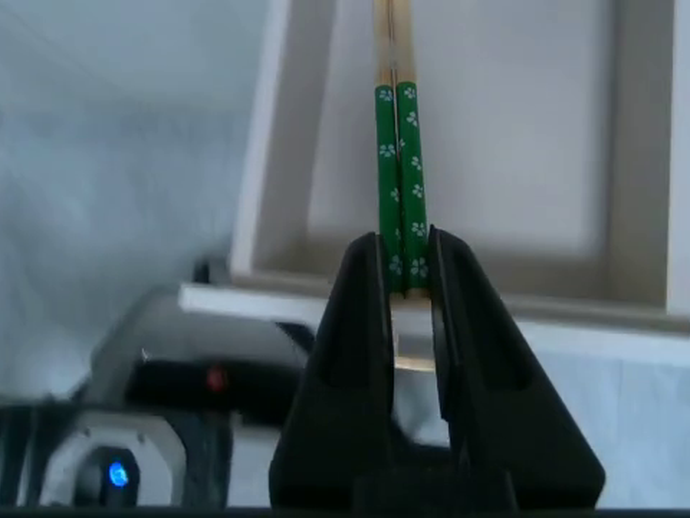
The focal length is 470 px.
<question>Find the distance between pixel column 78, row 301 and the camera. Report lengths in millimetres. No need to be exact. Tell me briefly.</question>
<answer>Pixel column 78, row 301 sits about 1036 millimetres away.</answer>
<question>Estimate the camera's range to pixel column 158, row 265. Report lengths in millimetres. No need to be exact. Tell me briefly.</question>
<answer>It's about 1001 millimetres away.</answer>
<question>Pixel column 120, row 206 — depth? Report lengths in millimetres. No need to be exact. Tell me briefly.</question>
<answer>1033 millimetres from the camera.</answer>
